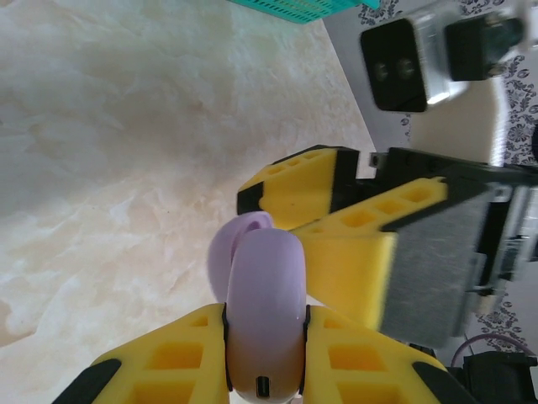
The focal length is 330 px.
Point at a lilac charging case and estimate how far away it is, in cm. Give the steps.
Location: (263, 320)
Edges: (226, 307), (305, 307)
Size in pixels = 305 - 226 = 79 px
Actual size ≈ 1.9 cm
Depth = focal length · actual size / size in pixels = 330 · 1.9 / 79 = 7.9 cm
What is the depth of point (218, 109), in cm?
30.9
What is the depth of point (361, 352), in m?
0.068
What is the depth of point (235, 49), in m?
0.355
